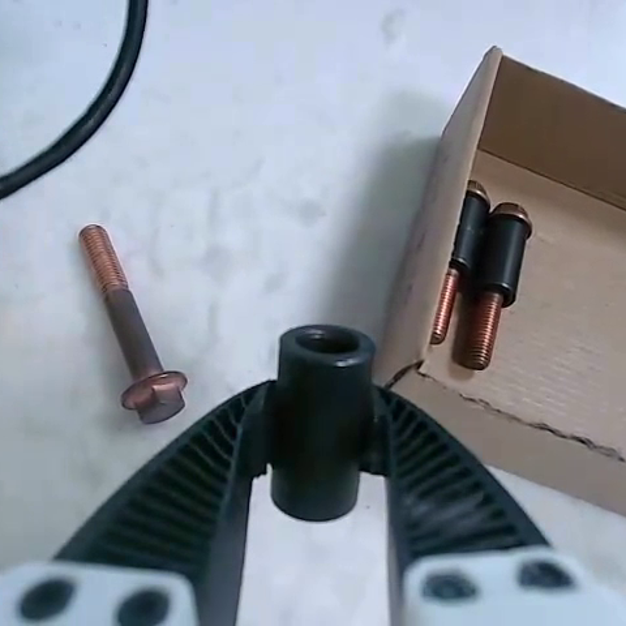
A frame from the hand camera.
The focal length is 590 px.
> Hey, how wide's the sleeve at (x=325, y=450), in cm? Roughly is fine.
Approx. 2cm.
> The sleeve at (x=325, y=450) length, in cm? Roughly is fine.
Approx. 4cm.
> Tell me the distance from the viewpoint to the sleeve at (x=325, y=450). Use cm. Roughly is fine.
Approx. 12cm.
